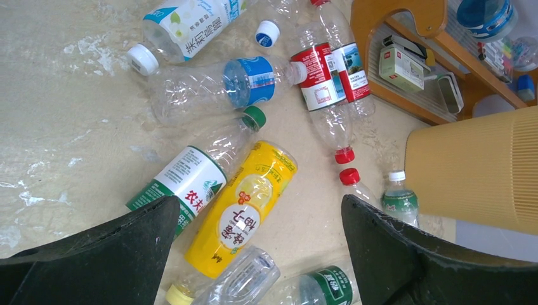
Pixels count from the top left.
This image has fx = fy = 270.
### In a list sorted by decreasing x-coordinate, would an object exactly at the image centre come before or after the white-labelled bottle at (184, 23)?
before

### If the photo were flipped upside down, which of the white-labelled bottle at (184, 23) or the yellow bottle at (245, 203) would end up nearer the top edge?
the yellow bottle

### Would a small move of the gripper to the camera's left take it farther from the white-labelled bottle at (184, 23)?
no

